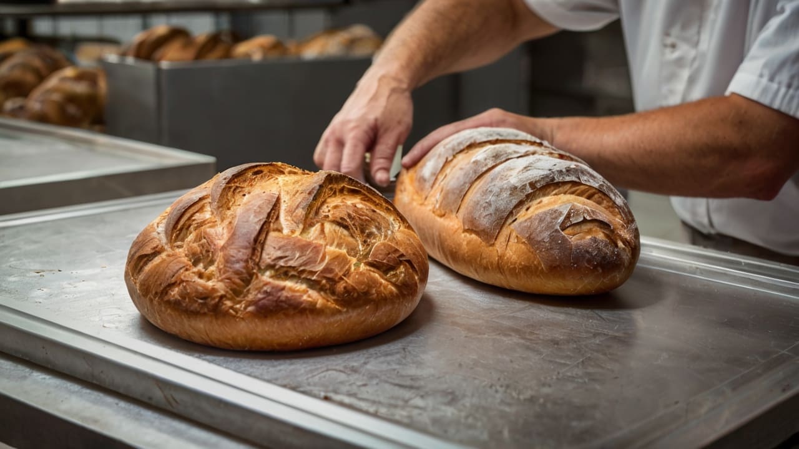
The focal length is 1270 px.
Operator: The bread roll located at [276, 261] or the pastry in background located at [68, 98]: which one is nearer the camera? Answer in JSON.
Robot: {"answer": "bread roll"}
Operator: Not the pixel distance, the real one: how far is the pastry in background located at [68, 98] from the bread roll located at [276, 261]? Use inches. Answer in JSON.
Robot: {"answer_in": 51.7}
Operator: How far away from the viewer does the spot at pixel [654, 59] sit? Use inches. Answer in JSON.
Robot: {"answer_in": 59.5}
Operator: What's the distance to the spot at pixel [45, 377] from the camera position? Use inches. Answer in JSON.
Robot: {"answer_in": 40.5}
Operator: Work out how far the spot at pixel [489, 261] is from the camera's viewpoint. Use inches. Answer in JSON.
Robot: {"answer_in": 46.1}
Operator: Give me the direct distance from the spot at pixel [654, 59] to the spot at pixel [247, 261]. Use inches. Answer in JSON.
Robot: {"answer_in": 26.4}
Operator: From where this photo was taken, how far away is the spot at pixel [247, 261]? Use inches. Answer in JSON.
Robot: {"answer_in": 41.2}
